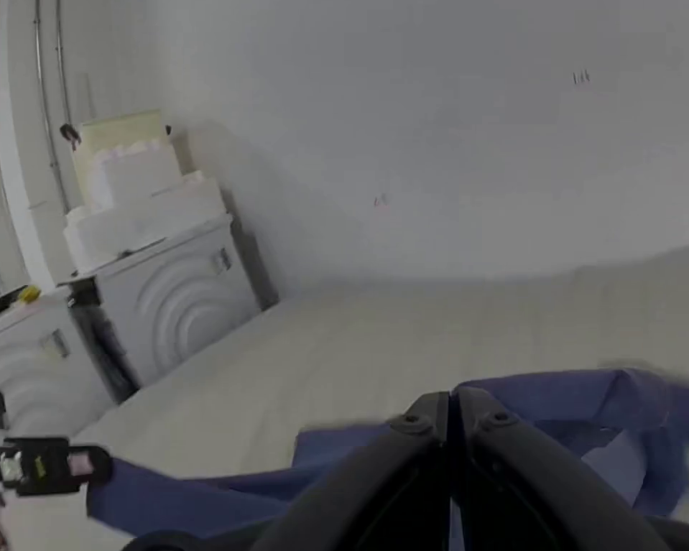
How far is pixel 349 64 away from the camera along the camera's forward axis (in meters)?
1.114

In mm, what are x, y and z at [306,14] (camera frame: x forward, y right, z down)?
(1133, -167, -811)

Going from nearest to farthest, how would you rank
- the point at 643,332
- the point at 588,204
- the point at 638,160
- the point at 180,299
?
the point at 643,332
the point at 638,160
the point at 588,204
the point at 180,299

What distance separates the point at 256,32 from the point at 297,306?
0.951 metres

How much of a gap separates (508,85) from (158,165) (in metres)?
1.171

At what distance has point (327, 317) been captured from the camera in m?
1.138

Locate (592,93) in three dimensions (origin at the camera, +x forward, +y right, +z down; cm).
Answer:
(76.5, 56.8, -42.8)

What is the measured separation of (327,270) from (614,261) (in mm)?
954

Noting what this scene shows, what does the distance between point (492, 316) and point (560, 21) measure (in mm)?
722

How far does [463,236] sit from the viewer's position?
44.12 inches

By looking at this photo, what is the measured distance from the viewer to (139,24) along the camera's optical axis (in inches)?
65.45

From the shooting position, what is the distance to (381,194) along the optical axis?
122.3 centimetres

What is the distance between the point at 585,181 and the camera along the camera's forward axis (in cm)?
86.0

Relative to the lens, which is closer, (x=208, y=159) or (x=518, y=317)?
(x=518, y=317)

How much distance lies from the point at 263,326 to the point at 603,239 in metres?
0.996

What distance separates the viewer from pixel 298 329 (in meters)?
1.129

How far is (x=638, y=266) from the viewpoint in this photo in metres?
0.736

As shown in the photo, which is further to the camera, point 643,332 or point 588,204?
point 588,204

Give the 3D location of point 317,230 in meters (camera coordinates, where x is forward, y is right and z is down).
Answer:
(1.436, -0.097, -0.153)

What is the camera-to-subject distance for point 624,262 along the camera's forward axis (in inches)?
34.41

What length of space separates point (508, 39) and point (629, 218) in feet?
1.817

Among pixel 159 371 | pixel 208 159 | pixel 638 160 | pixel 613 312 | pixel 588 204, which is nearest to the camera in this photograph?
pixel 613 312

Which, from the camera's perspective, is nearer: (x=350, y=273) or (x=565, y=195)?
(x=565, y=195)
